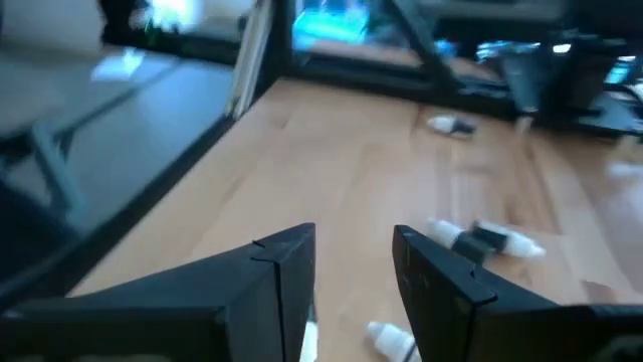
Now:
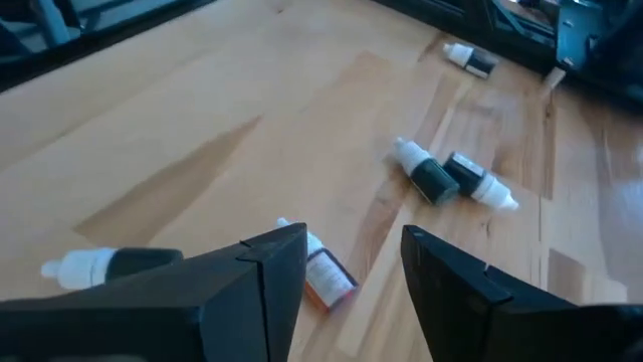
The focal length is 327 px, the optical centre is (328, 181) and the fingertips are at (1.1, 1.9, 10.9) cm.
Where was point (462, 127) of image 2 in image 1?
[467, 190]
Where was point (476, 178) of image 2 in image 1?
[502, 237]
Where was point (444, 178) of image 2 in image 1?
[480, 246]
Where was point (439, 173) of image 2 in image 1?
[474, 242]
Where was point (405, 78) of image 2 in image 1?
[407, 159]
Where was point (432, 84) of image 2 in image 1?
[431, 159]
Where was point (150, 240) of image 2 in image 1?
out of view
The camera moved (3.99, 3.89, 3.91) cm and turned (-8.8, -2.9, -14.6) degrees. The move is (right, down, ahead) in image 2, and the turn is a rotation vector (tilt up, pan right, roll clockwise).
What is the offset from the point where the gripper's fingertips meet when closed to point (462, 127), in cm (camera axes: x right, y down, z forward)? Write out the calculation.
Same point in image 1: (467, 190)
Lens distortion: small
Without the rotation = (467, 190) rotated by (8.8, 2.9, 14.6) degrees = (486, 178)
Shift in y = 178 - 127 = 51 px
Pixels from centre = 178 - 181 = -3 px
Depth = (focal length * move down - pixels from centre * move ahead) / shift = (327 * 3.89 - (-3) * 3.91) / 51 = (1272.03 - (-11.73)) / 51 = 1283.76 / 51 = 25.2 cm
Right of the camera = (x - centre x) * depth / focal length = (462 - 328) * 25.2 / 327 = 10.3 cm
Down from the camera = (y - centre y) * depth / focal length = (127 - 181) * 25.2 / 327 = -4.2 cm
Offset = (right, down, depth) - fingertips = (10.3, -4.2, 25.2) - (1.1, 1.9, 10.9) = (9.2, -6.1, 14.3) cm
Between the fingers? no
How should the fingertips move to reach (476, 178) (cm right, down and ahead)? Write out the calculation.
Same point in image 1: (502, 237)
Lens distortion: small
Without the rotation = (502, 237) rotated by (8.8, 2.9, 14.6) degrees = (505, 232)
Shift in y = 232 - 178 = 54 px
Pixels from centre = 232 - 181 = 51 px
Depth = (focal length * move down - pixels from centre * move ahead) / shift = (327 * 3.89 - 51 * 3.91) / 54 = (1272.03 - 199.41) / 54 = 1072.62 / 54 = 19.9 cm
Right of the camera = (x - centre x) * depth / focal length = (476 - 328) * 19.9 / 327 = 9.0 cm
Down from the camera = (y - centre y) * depth / focal length = (178 - 181) * 19.9 / 327 = -0.2 cm
Offset = (right, down, depth) - fingertips = (9.0, -0.2, 19.9) - (1.1, 1.9, 10.9) = (7.9, -2.1, 9.0) cm
Between the fingers? no
